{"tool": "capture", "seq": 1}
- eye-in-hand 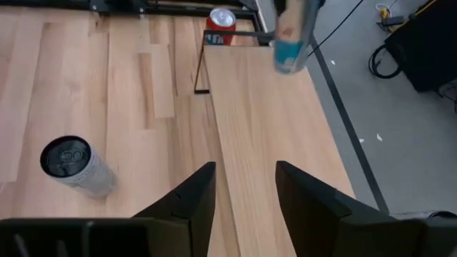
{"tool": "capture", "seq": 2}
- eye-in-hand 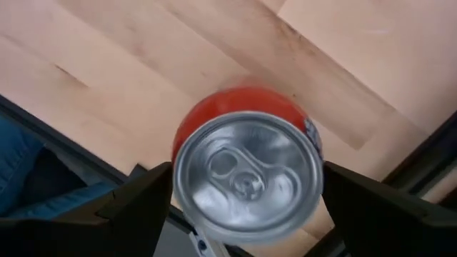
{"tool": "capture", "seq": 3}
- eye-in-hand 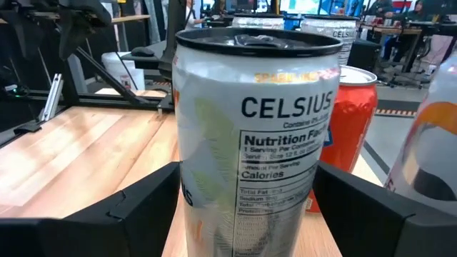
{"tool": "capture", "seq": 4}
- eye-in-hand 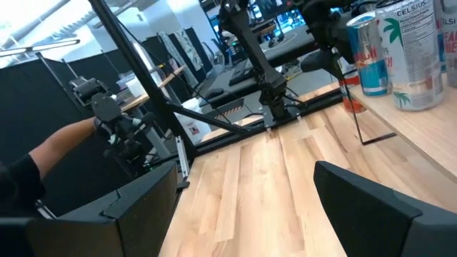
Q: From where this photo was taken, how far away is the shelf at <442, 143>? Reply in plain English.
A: Approximately 26.3cm.
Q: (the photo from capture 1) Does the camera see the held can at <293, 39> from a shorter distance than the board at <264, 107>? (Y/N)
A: Y
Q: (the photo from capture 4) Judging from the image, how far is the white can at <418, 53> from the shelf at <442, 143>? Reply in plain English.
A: That's roughly 11.3cm.
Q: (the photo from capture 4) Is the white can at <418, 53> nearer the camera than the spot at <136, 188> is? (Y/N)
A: N
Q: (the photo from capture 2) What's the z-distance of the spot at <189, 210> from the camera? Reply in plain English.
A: Close to 9.6cm.
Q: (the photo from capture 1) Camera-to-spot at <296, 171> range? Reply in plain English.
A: 9.3cm from the camera.
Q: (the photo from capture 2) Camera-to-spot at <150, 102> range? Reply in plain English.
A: About 20.1cm from the camera.
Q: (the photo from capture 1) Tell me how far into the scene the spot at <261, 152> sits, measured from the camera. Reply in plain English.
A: The spot at <261, 152> sits about 35.2cm away.
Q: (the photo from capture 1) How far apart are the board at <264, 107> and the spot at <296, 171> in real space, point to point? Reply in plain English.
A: Around 30.1cm.
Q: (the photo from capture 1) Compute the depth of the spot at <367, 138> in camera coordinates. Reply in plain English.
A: About 169.7cm from the camera.
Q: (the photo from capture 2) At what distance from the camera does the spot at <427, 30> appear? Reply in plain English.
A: Roughly 16.9cm from the viewpoint.
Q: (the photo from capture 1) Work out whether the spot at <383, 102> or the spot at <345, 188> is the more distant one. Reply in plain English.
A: My answer is the spot at <383, 102>.
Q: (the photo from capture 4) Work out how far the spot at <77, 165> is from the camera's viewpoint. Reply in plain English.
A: Maybe 224.9cm.
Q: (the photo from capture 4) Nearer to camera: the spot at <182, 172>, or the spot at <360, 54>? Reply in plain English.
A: Should be the spot at <360, 54>.
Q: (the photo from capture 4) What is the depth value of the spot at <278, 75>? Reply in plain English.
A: Approximately 74.3cm.
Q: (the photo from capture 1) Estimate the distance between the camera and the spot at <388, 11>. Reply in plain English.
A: It's roughly 235.2cm from the lens.
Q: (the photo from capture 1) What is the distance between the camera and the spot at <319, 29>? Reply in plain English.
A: It's 209.3cm away.
